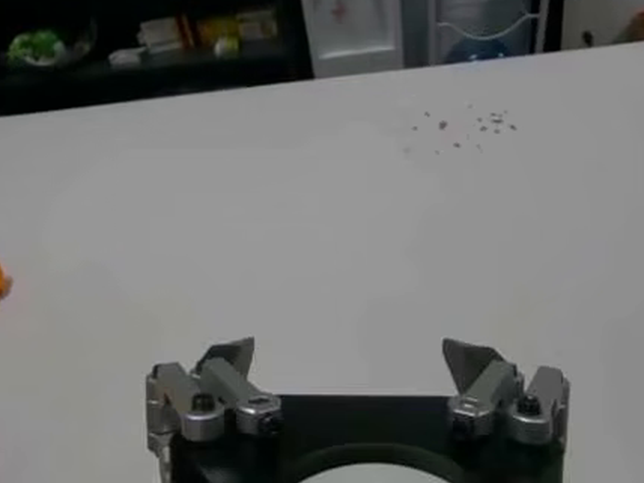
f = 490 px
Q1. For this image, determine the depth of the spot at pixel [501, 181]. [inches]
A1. 17.2in

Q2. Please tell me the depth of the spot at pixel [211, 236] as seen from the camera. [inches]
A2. 17.4in

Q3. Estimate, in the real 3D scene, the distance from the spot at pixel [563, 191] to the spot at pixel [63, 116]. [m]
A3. 0.656m

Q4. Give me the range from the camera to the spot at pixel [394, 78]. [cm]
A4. 62.1cm

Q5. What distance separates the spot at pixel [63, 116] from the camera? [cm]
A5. 70.0cm

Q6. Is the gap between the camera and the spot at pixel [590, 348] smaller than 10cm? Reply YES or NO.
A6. NO

